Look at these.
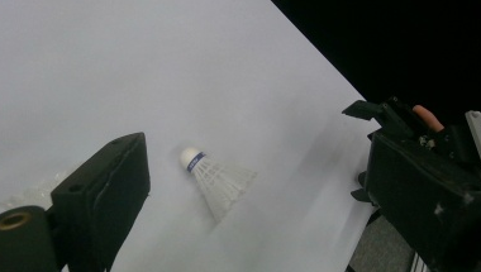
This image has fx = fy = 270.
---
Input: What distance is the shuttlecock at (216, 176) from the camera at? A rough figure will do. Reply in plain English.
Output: Roughly 0.27 meters from the viewpoint.
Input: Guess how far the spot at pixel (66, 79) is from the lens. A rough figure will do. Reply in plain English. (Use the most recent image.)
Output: Estimated at 0.28 meters.
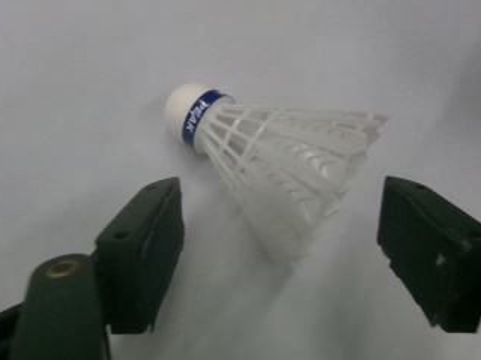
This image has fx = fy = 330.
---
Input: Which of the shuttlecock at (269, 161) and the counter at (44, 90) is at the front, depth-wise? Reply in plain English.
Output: The shuttlecock is nearer the lens.
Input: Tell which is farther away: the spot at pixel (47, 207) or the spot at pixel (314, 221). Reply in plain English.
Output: the spot at pixel (47, 207)
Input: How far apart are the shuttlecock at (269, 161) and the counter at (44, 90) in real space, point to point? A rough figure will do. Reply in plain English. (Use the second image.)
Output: I'd say 0.10 meters.
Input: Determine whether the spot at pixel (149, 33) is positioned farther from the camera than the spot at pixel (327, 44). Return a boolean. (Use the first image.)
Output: false
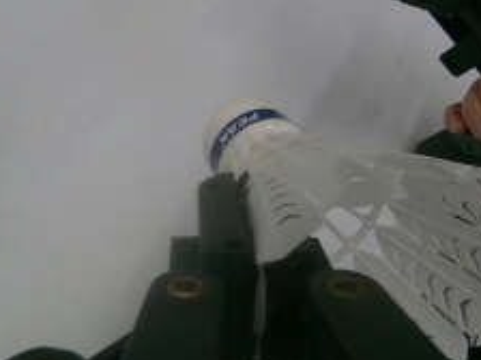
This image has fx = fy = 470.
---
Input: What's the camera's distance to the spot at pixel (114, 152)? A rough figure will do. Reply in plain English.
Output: Somewhere near 0.24 meters.
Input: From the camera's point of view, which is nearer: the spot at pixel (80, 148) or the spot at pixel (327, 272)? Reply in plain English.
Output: The spot at pixel (327, 272).
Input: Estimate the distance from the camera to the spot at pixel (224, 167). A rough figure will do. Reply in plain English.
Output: Its depth is about 0.15 meters.
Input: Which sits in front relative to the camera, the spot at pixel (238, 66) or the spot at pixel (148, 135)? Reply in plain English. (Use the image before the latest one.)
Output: The spot at pixel (148, 135) is closer to the camera.
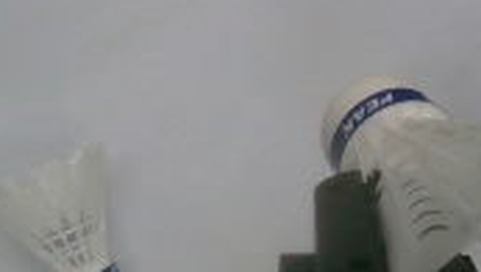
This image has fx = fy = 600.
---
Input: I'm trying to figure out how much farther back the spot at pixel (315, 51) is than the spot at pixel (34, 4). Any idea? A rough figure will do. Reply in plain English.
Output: I'd say 0.06 meters.
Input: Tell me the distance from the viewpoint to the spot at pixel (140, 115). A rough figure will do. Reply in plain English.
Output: Looks like 0.35 meters.
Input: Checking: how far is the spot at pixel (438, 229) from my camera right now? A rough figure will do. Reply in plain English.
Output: Approximately 0.09 meters.
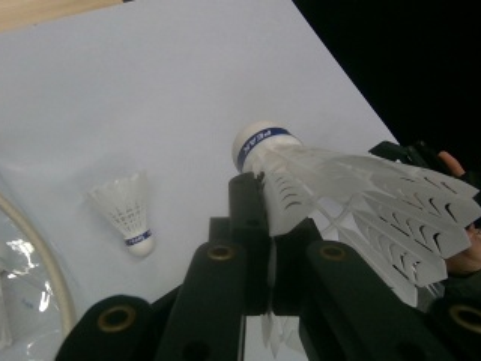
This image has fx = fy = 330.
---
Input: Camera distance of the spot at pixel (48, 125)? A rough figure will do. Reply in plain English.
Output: About 0.32 meters.
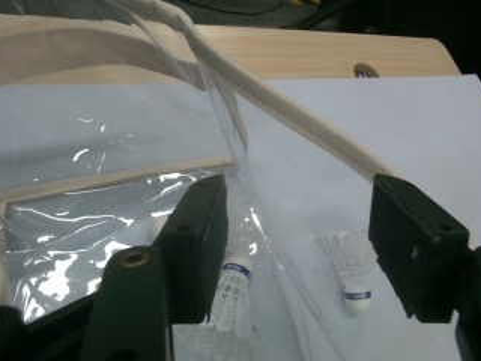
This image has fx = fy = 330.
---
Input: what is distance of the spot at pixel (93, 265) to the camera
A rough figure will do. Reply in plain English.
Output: Estimated at 0.26 meters.
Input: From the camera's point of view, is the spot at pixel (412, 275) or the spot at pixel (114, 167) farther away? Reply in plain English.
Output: The spot at pixel (114, 167), it's more distant.
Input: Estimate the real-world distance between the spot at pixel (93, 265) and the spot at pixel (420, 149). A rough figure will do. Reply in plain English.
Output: 0.42 meters or so.
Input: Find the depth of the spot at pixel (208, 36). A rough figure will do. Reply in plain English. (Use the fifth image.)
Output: The spot at pixel (208, 36) sits about 0.45 meters away.
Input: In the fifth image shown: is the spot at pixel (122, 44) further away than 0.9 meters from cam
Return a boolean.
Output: false
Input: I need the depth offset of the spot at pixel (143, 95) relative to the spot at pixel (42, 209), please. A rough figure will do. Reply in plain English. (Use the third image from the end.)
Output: It's 0.09 meters deeper.
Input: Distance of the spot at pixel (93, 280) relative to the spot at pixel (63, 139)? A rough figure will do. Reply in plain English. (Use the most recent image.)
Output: Roughly 0.12 meters in a straight line.
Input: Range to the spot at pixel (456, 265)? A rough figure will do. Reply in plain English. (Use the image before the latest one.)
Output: 0.42 meters from the camera.
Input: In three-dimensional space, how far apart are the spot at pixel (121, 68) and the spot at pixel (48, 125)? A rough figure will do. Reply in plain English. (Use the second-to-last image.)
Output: About 0.11 meters, straight-line.
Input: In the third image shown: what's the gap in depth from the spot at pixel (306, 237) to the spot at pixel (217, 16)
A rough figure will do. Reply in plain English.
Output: The spot at pixel (217, 16) is farther by 0.22 meters.
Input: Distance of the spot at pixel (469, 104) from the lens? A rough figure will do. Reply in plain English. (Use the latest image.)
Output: The depth is 0.52 meters.
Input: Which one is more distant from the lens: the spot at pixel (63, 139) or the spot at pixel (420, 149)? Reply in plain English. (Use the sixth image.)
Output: Looks like the spot at pixel (420, 149).
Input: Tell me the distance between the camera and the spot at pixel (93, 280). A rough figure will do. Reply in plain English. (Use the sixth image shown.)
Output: 0.25 meters or so.
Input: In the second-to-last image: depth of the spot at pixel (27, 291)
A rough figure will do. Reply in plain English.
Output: The camera is 0.27 meters from the spot at pixel (27, 291).
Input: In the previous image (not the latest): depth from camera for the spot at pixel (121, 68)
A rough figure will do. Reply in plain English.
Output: Roughly 0.37 meters from the viewpoint.
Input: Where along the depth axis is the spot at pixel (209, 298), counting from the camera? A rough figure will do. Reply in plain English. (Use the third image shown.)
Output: Around 0.07 meters.
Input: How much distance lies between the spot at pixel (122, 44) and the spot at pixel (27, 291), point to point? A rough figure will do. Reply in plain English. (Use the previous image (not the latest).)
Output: It comes to 0.29 meters.
